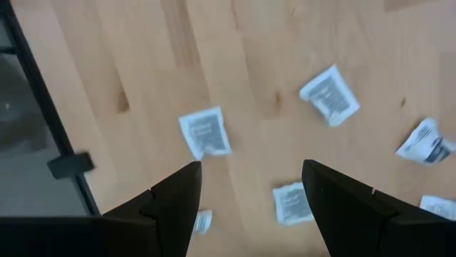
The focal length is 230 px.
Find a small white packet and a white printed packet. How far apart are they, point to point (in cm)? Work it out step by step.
Small white packet: at (326, 91), depth: about 24.0 cm
White printed packet: at (426, 148), depth: about 24.6 cm
Gap in the image plane: about 12.6 cm
Depth gap = 24.6 - 24.0 = 0.6 cm
Distance = sqrt(gap in the image plane^2 + depth gap^2) = sqrt(12.6^2 + 0.6^2) = 12.6 cm
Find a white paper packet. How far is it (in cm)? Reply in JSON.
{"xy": [203, 220], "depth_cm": 30.0}
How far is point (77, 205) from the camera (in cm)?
33.4
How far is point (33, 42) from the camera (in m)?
0.251
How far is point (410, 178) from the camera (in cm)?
25.9
